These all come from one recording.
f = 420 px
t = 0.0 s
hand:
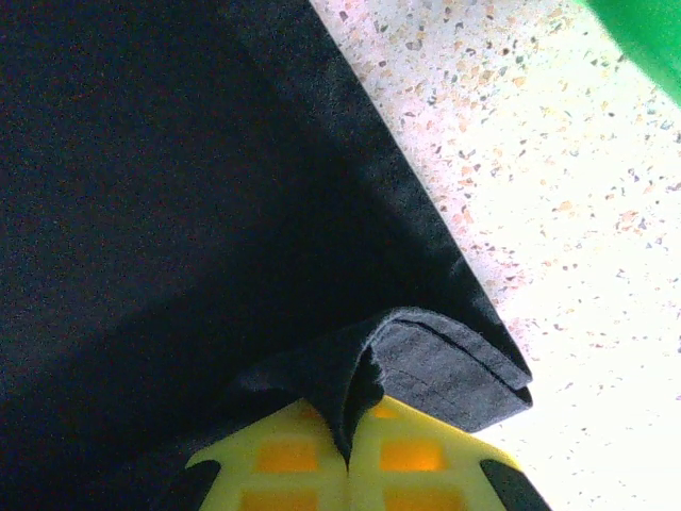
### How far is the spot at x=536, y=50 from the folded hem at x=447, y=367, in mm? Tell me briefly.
The distance is about 104 mm.

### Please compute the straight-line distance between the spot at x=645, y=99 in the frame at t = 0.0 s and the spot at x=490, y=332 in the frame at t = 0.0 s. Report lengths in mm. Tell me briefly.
~87 mm

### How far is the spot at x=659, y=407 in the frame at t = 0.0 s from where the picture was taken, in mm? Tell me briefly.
Its depth is about 163 mm.

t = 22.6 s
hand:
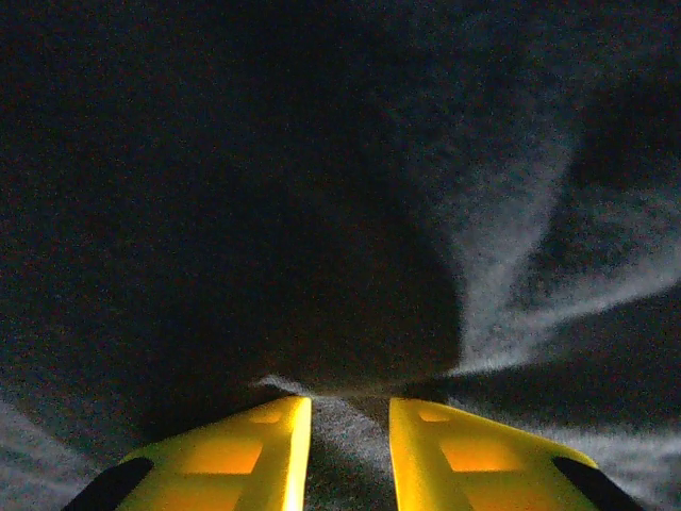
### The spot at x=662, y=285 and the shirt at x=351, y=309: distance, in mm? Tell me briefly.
Best guess: 54 mm.

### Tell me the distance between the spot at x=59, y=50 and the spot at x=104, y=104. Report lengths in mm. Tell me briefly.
Estimated: 8 mm.

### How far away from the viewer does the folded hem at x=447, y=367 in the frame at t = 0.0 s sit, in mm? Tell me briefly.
It's 147 mm away.

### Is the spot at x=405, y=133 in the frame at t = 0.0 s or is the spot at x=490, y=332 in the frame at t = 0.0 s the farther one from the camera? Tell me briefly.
The spot at x=490, y=332 in the frame at t = 0.0 s is more distant.

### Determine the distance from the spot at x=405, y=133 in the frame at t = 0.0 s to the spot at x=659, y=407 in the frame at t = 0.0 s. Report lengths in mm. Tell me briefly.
approx 148 mm

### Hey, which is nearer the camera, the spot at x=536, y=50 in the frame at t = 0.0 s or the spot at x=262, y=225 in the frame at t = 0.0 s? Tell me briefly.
The closer one is the spot at x=536, y=50 in the frame at t = 0.0 s.

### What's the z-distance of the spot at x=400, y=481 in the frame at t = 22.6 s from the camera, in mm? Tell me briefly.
Around 77 mm.

